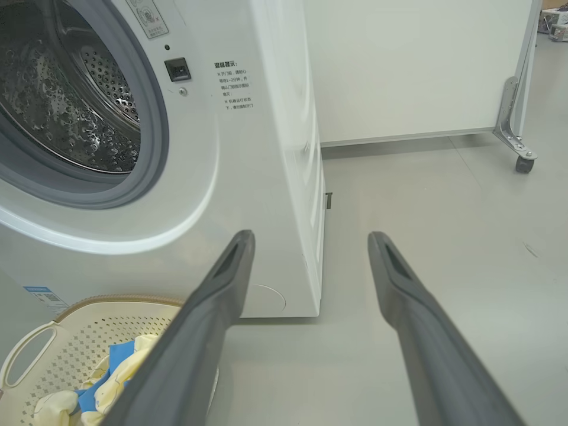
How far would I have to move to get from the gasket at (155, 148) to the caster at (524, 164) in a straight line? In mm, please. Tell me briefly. Approximately 906 millimeters.
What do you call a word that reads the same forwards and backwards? A palindrome
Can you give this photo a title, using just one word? Laundry
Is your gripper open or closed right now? It's open
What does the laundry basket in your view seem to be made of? Cream-coloured plastic
